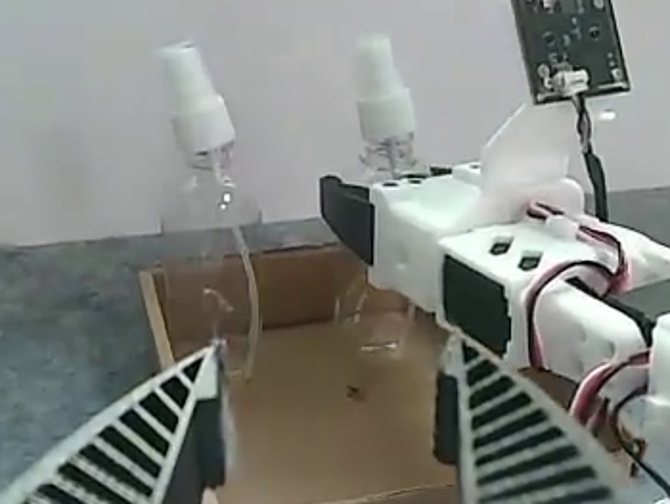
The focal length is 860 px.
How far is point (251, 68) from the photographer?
18.58 inches

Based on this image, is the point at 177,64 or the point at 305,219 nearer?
the point at 177,64

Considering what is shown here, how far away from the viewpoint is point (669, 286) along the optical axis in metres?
0.256

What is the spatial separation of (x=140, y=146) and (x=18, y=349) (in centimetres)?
13.9

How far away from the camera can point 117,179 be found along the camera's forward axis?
477 mm

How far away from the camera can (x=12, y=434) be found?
0.341 m

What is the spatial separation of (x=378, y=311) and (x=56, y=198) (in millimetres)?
192

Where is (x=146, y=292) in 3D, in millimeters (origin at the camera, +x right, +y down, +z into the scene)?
(-81, 17, 366)

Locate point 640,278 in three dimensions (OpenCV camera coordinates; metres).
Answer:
(0.091, 0.008, 0.266)

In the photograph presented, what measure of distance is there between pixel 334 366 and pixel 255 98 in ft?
0.565

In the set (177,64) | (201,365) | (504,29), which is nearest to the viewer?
(201,365)

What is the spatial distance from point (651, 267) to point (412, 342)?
15.2cm

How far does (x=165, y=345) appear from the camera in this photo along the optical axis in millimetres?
333

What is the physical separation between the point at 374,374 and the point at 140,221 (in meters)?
0.184

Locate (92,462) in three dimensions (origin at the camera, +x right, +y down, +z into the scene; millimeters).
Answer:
(-29, 25, 102)

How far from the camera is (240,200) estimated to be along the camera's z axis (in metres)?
0.353

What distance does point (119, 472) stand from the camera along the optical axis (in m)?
0.102

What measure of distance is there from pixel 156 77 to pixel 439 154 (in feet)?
0.584

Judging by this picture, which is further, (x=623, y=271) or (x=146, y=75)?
(x=146, y=75)

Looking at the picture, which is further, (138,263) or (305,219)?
(305,219)

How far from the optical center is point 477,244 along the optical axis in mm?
287

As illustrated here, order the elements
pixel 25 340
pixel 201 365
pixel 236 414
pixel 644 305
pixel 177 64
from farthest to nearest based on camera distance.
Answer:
pixel 25 340 > pixel 236 414 > pixel 177 64 > pixel 644 305 > pixel 201 365

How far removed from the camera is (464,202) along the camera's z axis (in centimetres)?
30.5
